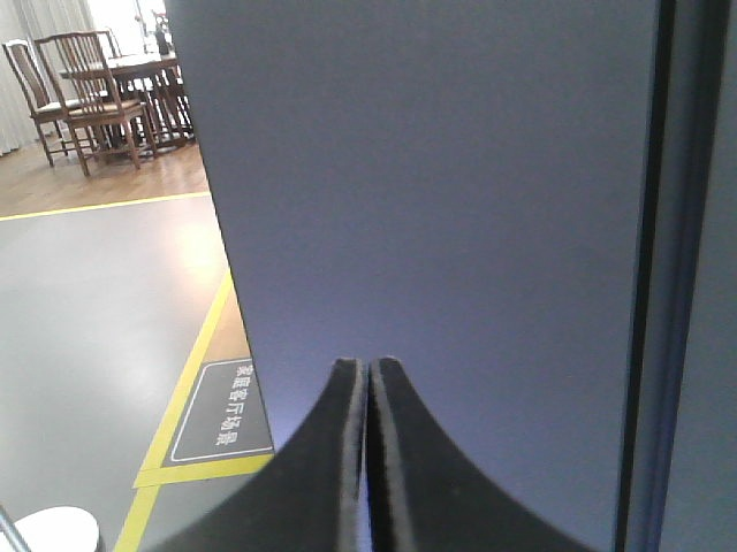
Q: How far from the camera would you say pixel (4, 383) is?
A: Close to 193.3 centimeters.
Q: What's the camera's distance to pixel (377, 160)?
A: Around 48.0 centimeters.
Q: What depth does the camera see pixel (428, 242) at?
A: It's roughly 51.2 centimeters from the lens.
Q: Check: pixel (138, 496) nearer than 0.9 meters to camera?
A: no
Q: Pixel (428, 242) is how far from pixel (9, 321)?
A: It's about 241.6 centimeters.
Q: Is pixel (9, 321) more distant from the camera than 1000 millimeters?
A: yes
